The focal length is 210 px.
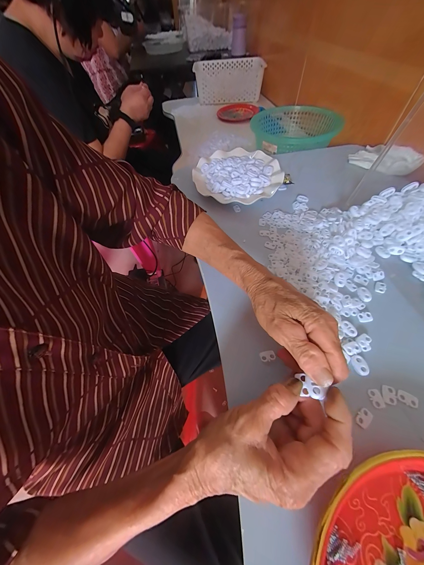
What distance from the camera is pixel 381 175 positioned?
0.437m

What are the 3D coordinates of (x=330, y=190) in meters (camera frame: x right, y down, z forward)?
(0.279, -0.219, 0.488)

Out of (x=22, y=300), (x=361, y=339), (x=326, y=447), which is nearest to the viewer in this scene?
(x=326, y=447)

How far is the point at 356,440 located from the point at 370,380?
0.207 ft

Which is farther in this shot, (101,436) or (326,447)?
(101,436)

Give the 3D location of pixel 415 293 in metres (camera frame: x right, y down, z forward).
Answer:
(0.278, 0.014, 0.282)

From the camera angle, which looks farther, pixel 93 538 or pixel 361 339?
pixel 361 339

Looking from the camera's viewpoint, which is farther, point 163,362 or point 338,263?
point 163,362

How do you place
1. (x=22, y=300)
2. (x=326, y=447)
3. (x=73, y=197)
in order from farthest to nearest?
(x=73, y=197) → (x=22, y=300) → (x=326, y=447)

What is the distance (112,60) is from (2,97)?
192.6 cm

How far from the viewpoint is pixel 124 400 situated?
1.116 ft

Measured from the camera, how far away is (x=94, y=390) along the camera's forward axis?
250 mm

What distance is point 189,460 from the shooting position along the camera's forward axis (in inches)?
6.49

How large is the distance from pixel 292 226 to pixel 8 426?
42.5 cm

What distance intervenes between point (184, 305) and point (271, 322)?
30.6 centimetres

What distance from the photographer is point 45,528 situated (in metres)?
0.179

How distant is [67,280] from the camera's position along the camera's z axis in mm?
217

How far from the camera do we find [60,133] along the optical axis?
0.187 metres

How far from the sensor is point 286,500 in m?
0.140

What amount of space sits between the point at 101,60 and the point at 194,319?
1.906m

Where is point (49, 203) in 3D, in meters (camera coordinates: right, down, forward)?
(-0.142, -0.069, 0.181)

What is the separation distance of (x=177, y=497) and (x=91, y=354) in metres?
0.161

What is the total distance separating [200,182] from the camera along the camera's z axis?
0.428 m
